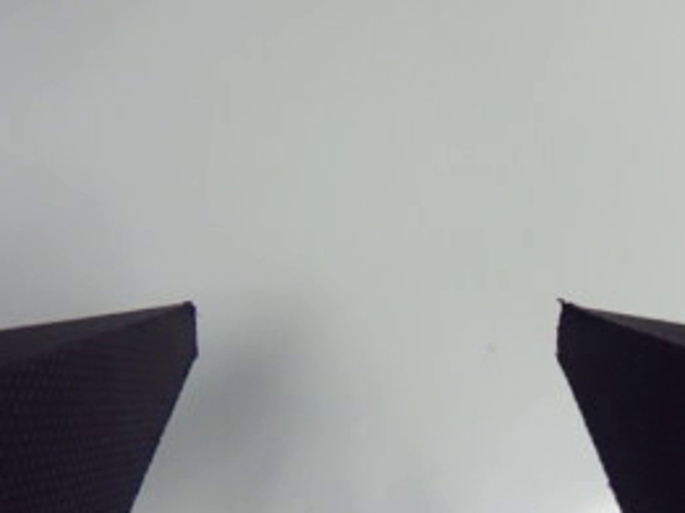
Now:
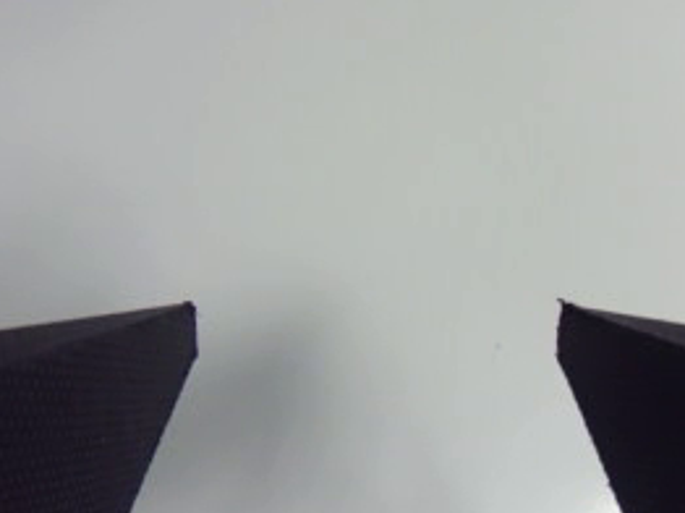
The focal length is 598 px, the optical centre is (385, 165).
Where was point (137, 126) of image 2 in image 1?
[137, 136]
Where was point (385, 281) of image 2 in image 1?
[381, 286]
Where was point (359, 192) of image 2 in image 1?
[355, 200]
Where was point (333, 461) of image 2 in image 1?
[333, 461]
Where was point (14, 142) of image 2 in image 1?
[15, 151]
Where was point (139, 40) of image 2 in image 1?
[138, 52]
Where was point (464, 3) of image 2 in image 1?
[454, 17]
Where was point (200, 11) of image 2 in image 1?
[197, 24]
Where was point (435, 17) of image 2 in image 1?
[427, 30]
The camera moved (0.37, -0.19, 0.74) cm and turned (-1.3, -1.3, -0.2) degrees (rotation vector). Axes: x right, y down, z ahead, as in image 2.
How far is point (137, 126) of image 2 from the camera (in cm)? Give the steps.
In image 1: (137, 136)
Lens distortion: too large to triangulate
Depth ≈ 25.0 cm
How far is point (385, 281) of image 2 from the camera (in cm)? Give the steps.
In image 1: (381, 286)
Lens distortion: small
Corrected for the turn = (381, 286) rotated by (1.3, 1.3, 0.2) degrees = (394, 272)
Disparity in x = 394 - 385 = 9 px, too small to triangulate
Depth ≈ 22.2 cm
